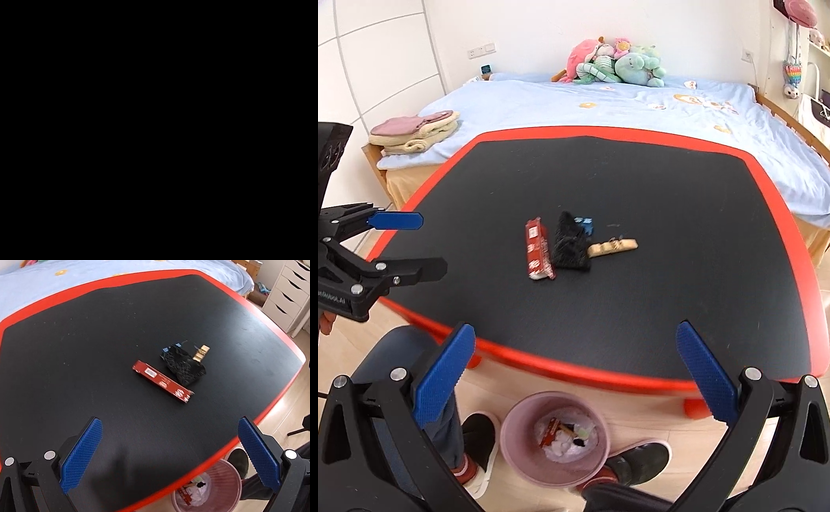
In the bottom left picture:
Between the small tan wrapper at <201, 353> and the long red wrapper at <162, 384>, the greater distance from the camera belongs to the small tan wrapper.
The pink bin at <206, 491> lies at roughly 53.4 cm from the camera.
Measured from the camera, the spot at <96, 291> sits behind the crumpled black wrapper at <184, 366> by 14.1 cm.
For the spot at <196, 348> versus the spot at <252, 277>, closer to the camera is the spot at <196, 348>.
The camera sees the spot at <39, 353> at a depth of 25.7 cm.
Along the camera's viewing axis, the spot at <183, 458> is 19.1 cm out.
